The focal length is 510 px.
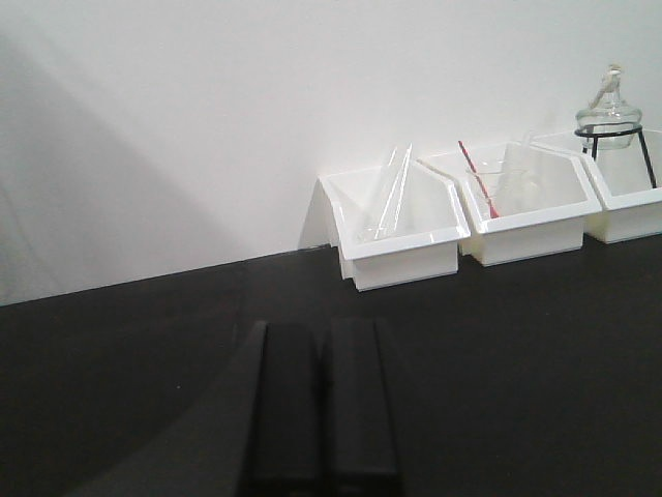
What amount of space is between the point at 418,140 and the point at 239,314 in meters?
0.400

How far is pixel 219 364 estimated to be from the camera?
0.529 meters

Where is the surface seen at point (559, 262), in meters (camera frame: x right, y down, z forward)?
(0.295, 0.046, 0.633)

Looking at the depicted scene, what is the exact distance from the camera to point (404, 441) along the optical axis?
0.076 m

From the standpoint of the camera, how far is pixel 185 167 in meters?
0.790

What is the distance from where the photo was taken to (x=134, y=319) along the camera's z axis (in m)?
0.675

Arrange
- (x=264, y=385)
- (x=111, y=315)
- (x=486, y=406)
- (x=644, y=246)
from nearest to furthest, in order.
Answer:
(x=264, y=385) < (x=486, y=406) < (x=644, y=246) < (x=111, y=315)

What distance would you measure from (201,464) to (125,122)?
0.770 metres

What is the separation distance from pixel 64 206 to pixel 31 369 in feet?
0.927

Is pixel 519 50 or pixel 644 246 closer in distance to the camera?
pixel 644 246

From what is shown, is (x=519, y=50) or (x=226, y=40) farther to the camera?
(x=519, y=50)

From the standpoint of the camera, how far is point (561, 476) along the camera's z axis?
327mm

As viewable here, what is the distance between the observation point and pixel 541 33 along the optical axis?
31.27 inches

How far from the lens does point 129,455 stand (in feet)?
1.368

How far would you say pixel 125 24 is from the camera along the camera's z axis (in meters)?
0.729

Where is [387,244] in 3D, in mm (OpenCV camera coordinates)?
(81, 24, 607)

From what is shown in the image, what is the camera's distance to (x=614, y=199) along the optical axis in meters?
0.627

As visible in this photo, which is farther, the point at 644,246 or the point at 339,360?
the point at 644,246

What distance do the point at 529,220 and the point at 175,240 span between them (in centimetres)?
52.4

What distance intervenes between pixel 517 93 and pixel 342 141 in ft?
0.944

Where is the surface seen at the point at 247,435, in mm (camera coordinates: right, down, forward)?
(-10, 30, 74)

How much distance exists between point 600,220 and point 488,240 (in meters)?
0.153

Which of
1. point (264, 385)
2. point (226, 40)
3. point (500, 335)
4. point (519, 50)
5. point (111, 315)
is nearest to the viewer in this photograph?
point (264, 385)
